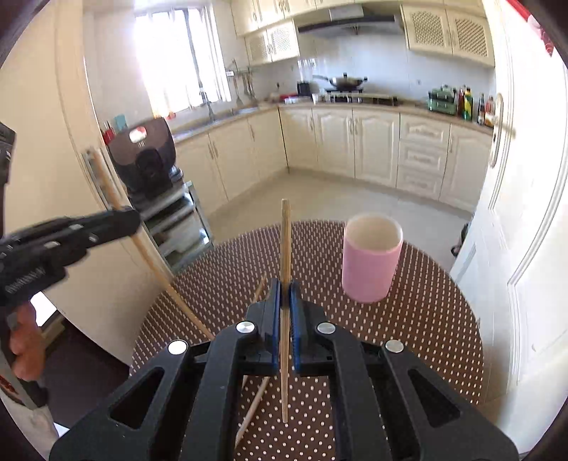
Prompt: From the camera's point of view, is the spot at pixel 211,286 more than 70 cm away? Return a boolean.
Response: False

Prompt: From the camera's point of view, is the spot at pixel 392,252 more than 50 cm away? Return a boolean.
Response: False

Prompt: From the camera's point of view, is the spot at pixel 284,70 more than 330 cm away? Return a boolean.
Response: False

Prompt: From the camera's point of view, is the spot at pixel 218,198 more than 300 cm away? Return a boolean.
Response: False

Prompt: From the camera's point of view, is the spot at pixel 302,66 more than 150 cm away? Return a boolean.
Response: True

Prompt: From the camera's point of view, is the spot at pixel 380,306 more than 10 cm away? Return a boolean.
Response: True

